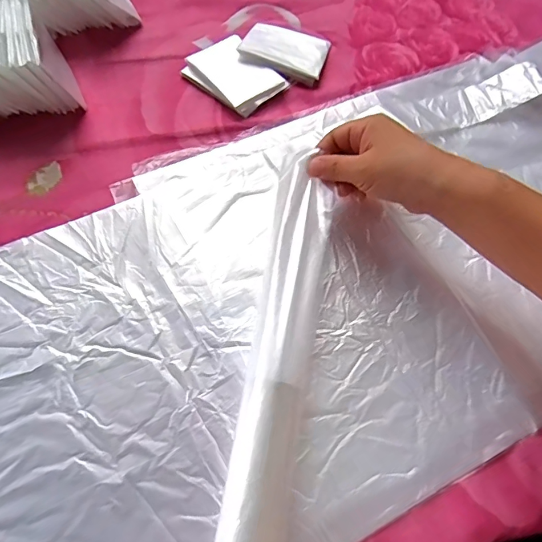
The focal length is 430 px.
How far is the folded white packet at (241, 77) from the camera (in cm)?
43.4
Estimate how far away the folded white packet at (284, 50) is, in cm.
44.2
